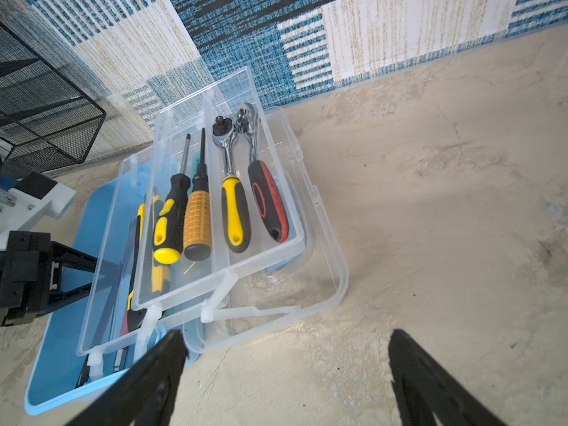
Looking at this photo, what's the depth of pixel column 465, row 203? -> 0.244 m
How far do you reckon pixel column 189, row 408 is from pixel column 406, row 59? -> 0.538 m
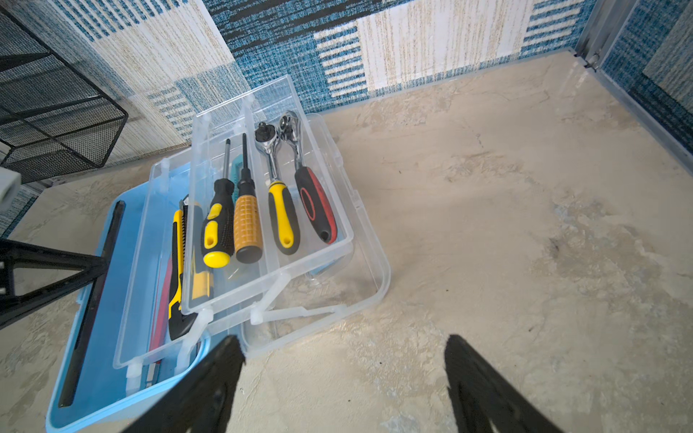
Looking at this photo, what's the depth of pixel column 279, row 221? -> 0.189 m
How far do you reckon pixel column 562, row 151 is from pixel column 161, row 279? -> 0.475 m
